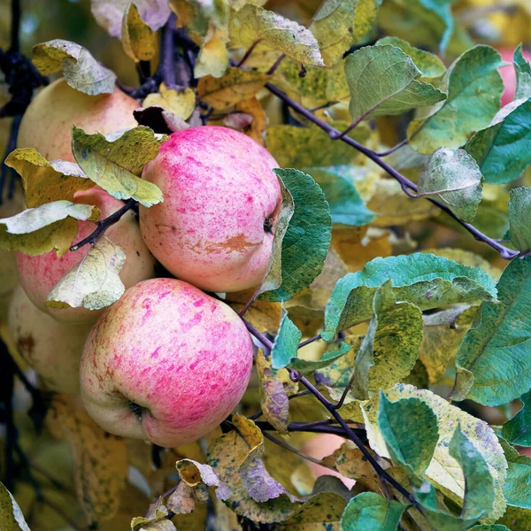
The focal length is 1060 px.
Prompt: Looking at the picture, what's the actual width of the cluster of apple seen at (155, 319)?
1: 0.198 meters 2: 0.097 meters
Response: 2

Prompt: How far is the yellow leaf seen at (90, 457) from where the picture was taken?
1: 0.572 meters 2: 1.216 meters
Response: 1

Prompt: The cluster of apple seen at (155, 319) — depth?
1: 0.118 meters 2: 0.222 meters 3: 0.781 meters 4: 0.416 meters
Response: 4

Prompt: In this picture, how far from the camera is the thin twig seen at (389, 170)?
1: 0.493 meters 2: 0.304 meters 3: 0.188 meters 4: 0.116 meters
Response: 1

